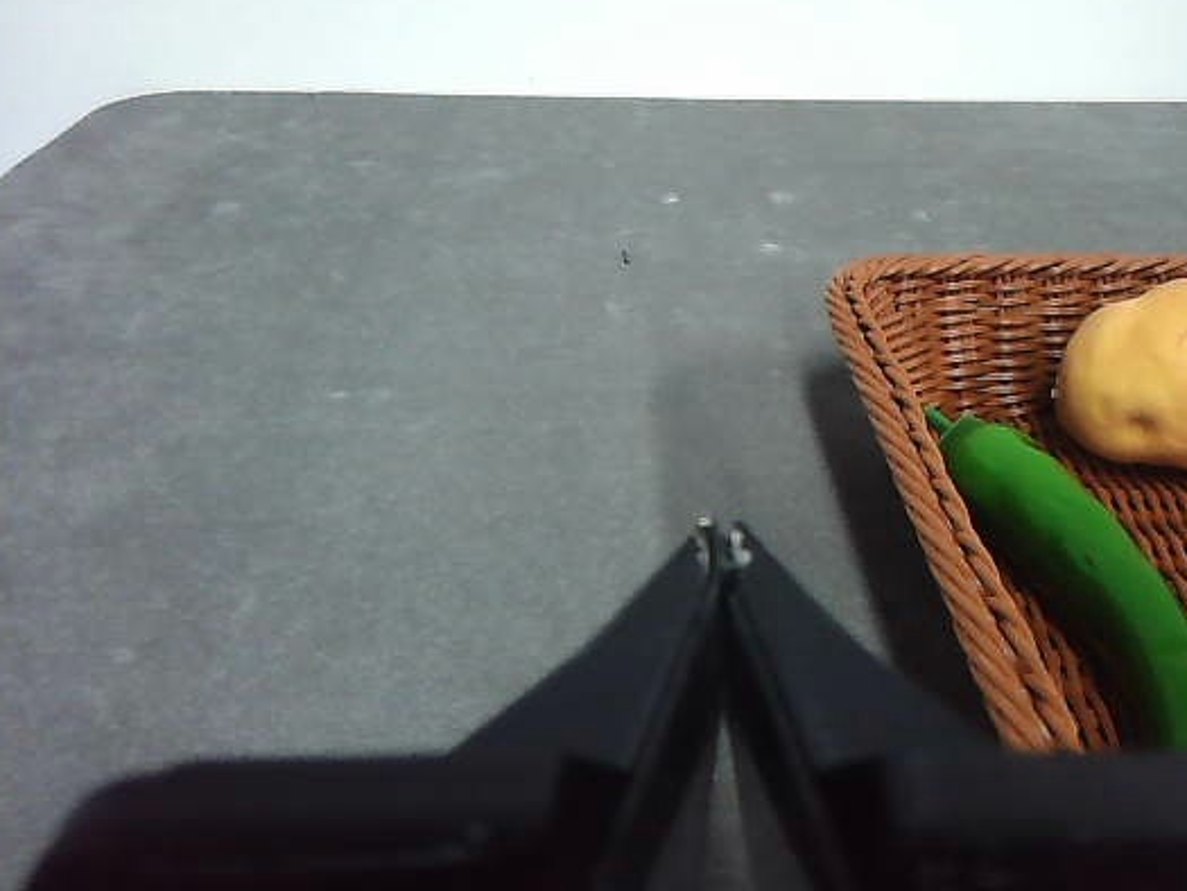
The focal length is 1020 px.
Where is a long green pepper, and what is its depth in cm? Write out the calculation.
Position in the image: (1079, 564)
Endpoints: (1046, 604), (1129, 538)
Span in pixels = sqrt((1129 - 1046)**2 + (604 - 538)**2) = 106 px
Actual span ~ 3.0 cm
Depth = focal length * actual span / span in pixels = 1020 * 3.0 / 106 = 28.9 cm
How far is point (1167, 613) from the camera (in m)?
0.257
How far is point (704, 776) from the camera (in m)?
0.115
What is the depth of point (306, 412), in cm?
38.5
